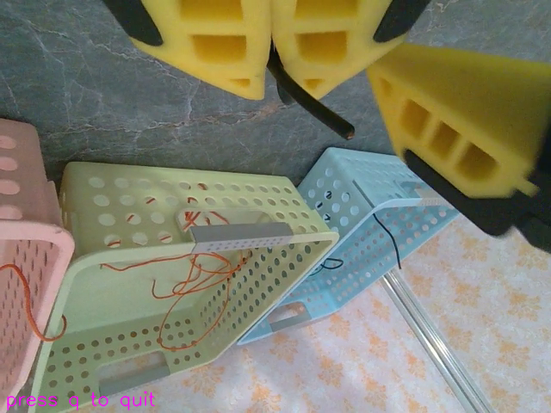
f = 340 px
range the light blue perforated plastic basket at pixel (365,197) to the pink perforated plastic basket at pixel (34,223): 23.0 centimetres
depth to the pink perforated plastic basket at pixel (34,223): 12.9 centimetres
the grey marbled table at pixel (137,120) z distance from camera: 21.0 centimetres
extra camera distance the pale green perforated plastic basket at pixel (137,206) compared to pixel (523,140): 13.4 centimetres
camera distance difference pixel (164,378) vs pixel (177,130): 18.2 centimetres
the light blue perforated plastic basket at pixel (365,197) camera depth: 28.3 centimetres
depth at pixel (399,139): 11.0 centimetres
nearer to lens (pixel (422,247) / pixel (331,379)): pixel (331,379)
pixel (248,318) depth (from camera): 39.2 centimetres
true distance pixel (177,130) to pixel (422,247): 66.3 centimetres
